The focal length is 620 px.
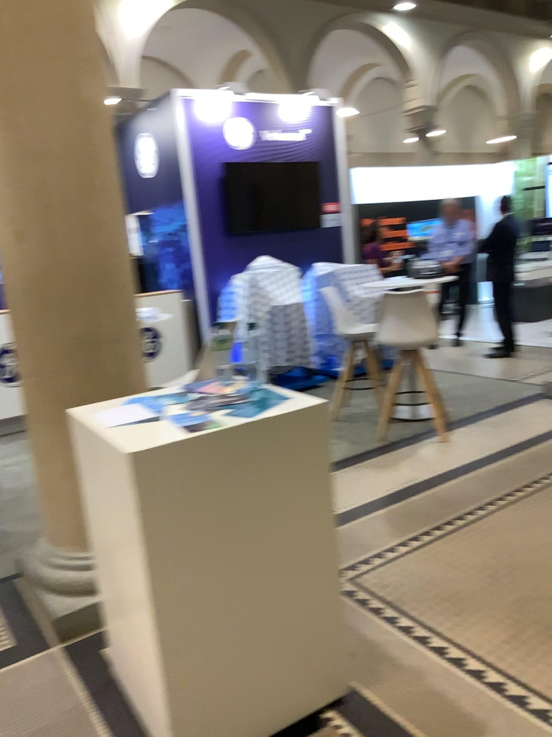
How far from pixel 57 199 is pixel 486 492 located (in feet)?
8.59

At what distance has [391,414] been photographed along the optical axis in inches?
182

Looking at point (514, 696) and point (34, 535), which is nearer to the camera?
point (514, 696)

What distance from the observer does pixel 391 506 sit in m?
3.37

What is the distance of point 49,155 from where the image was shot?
2.34 meters

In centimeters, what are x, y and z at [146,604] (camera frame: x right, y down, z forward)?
(-33, 63, 159)

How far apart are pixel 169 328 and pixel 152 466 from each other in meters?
1.14

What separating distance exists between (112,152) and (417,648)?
216 cm

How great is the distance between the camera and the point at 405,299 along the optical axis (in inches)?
168

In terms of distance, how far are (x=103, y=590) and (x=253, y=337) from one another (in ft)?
3.28

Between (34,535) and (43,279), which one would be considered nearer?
(43,279)

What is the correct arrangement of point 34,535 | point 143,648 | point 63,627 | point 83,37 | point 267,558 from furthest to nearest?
point 34,535 > point 63,627 > point 83,37 > point 143,648 > point 267,558

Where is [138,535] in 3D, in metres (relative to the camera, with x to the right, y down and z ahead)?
(-0.36, 0.46, 1.61)

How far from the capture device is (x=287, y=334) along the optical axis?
6.63 ft

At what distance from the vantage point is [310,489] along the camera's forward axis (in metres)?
1.78

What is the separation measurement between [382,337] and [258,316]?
2411 mm

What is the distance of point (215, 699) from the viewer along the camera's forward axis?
5.70ft

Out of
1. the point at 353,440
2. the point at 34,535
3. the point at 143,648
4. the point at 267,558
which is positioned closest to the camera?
the point at 267,558

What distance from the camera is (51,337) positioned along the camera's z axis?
243 centimetres

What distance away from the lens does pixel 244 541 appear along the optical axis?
1.71m

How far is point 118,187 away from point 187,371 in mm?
812

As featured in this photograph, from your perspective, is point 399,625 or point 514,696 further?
point 399,625

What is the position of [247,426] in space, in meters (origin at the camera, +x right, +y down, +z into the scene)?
(-0.07, 0.18, 1.67)
